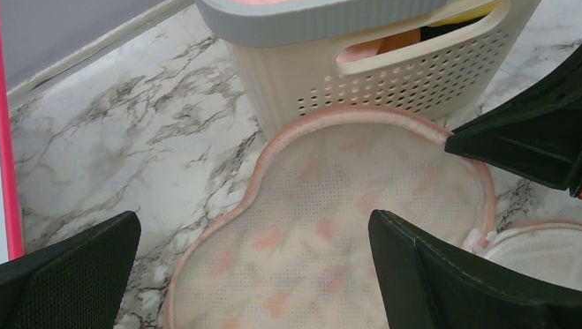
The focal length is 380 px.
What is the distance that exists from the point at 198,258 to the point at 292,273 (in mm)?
89

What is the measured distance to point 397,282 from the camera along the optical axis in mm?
118

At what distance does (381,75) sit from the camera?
0.938 ft

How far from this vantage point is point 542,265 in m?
0.299

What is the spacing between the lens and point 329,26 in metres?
0.217

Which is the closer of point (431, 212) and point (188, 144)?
point (431, 212)

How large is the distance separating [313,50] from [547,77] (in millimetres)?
156

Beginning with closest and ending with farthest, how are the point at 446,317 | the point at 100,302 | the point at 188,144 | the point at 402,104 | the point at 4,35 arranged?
1. the point at 446,317
2. the point at 100,302
3. the point at 402,104
4. the point at 188,144
5. the point at 4,35

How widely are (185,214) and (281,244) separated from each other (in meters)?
0.102

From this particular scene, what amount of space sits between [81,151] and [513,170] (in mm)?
423

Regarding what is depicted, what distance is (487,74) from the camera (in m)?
0.346

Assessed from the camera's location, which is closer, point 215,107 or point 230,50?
point 230,50

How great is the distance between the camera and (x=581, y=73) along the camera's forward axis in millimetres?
229

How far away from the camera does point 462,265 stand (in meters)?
0.090

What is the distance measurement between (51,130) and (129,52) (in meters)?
0.137

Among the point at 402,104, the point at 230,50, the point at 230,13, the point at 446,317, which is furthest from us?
the point at 402,104

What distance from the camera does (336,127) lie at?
314 mm

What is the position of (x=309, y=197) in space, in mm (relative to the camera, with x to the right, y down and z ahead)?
(17, 30, 355)

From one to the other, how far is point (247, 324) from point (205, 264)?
6.7cm

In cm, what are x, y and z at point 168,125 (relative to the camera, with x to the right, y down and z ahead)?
(-13.9, -4.4, 42.6)

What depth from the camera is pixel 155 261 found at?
35.4 centimetres

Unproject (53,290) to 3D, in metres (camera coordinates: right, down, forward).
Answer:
(-0.056, 0.030, 0.086)

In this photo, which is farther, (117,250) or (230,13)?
(230,13)
